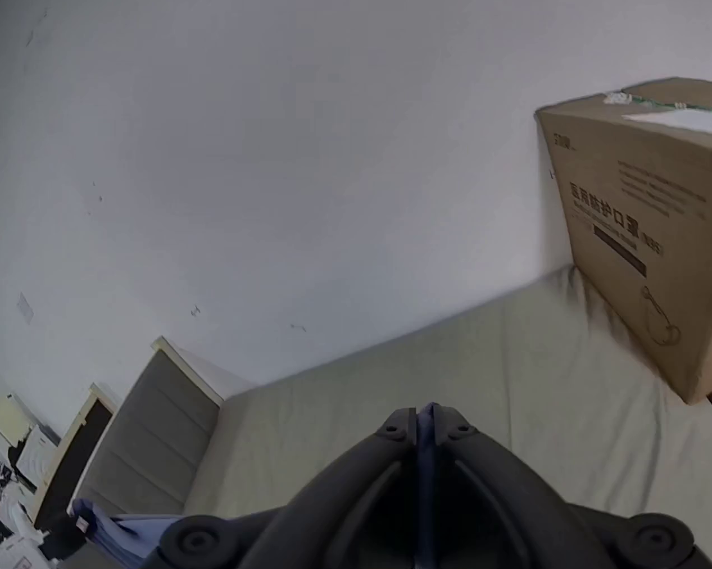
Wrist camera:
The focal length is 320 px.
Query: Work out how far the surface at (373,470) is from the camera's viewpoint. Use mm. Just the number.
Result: 75
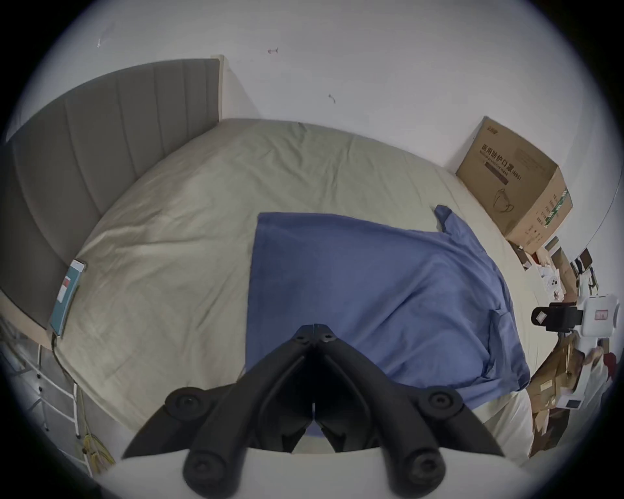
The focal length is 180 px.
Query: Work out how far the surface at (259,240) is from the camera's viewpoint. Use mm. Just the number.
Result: 287
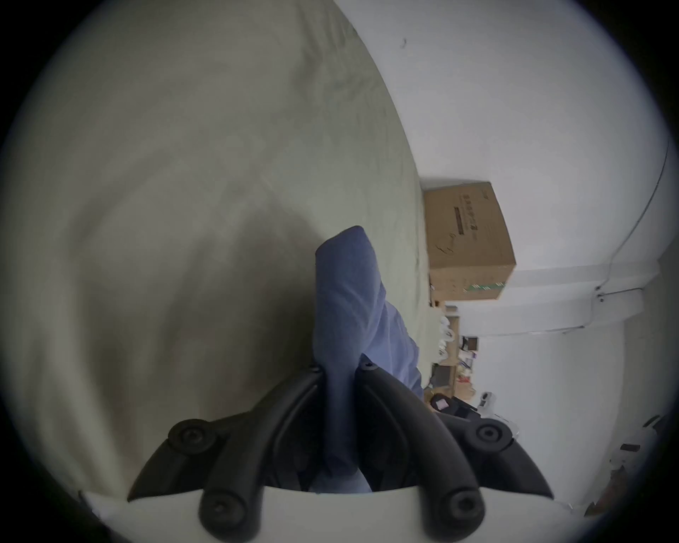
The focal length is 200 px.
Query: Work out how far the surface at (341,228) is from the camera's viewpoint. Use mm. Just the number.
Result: 209
